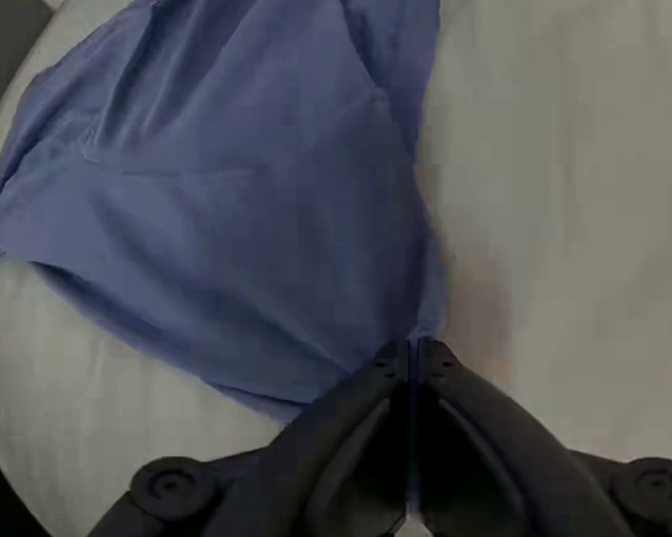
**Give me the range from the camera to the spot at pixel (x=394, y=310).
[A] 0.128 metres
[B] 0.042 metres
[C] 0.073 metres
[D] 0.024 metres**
A

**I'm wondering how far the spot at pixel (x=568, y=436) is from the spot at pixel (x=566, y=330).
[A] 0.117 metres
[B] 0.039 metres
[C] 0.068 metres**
B

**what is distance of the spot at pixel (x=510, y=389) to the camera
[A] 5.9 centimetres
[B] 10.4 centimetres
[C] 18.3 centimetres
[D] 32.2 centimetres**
B

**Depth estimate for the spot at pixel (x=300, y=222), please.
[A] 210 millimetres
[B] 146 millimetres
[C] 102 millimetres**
B

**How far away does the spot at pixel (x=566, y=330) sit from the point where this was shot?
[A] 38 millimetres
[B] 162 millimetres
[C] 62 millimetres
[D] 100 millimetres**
D

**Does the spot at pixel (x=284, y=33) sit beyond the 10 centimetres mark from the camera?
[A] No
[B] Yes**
B

